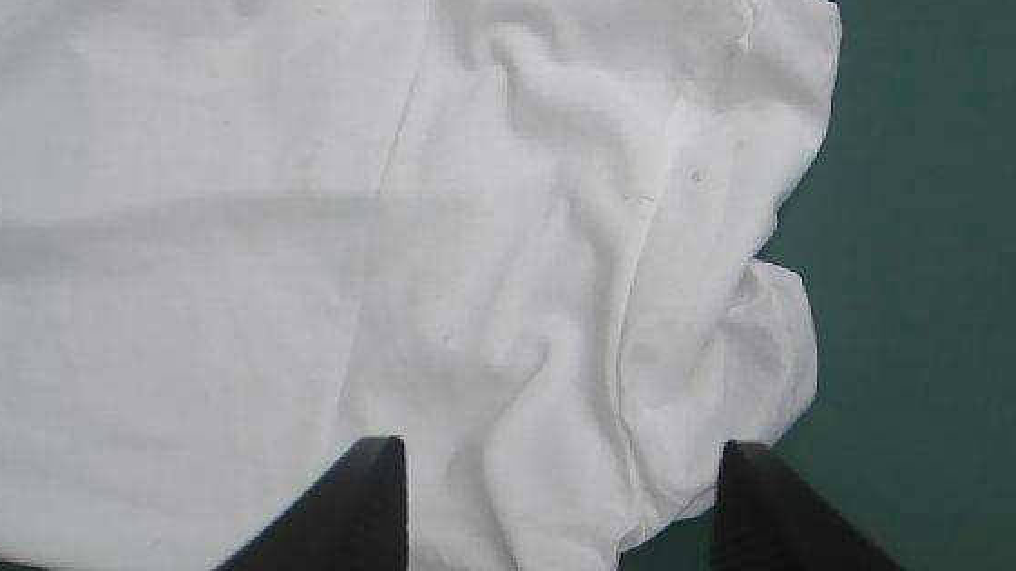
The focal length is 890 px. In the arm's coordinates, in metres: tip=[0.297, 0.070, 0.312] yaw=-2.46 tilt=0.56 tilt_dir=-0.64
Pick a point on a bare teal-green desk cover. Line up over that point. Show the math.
Bare teal-green desk cover: at (957, 229)
Spot straight below the gripper: (641, 459)
Error right in the picture: about 0.120 m
Error up in the picture: about 0.091 m
Picture right, in the arm's axes = (cos(yaw), sin(yaw)) = (cos(-2.46), sin(-2.46)) = (-0.777, -0.630)
Picture up, in the arm's axes = (-sin(yaw), cos(yaw)) = (0.630, -0.777)
Move = error right * picture right + error up * picture up = 0.120 * (-0.777, -0.630) + 0.091 * (0.630, -0.777) = (-0.036, -0.146) m
Target = tip + move = (0.297, 0.070) + (-0.036, -0.146) = (0.261, -0.076) m
Distance to move = sqrt((-0.036)^2 + (-0.146)^2) = 0.150 m
Lined up before moving (within 0.02 m)? 0.150 >= 0.02, so no
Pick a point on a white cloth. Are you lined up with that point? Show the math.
White cloth: at (417, 156)
Spot straight below the gripper: (641, 459)
Error right in the picture: about -0.095 m
Error up in the picture: about 0.123 m
Picture right, in the arm's axes = (cos(yaw), sin(yaw)) = (cos(-2.46), sin(-2.46)) = (-0.777, -0.630)
Picture up, in the arm's axes = (-sin(yaw), cos(yaw)) = (0.630, -0.777)
Move = error right * picture right + error up * picture up = -0.095 * (-0.777, -0.630) + 0.123 * (0.630, -0.777) = (0.151, -0.036) m
Target = tip + move = (0.297, 0.070) + (0.151, -0.036) = (0.448, 0.034) m
Distance to move = sqrt(0.151^2 + (-0.036)^2) = 0.155 m
Lined up (within 0.02 m)? 0.155 >= 0.02, so no
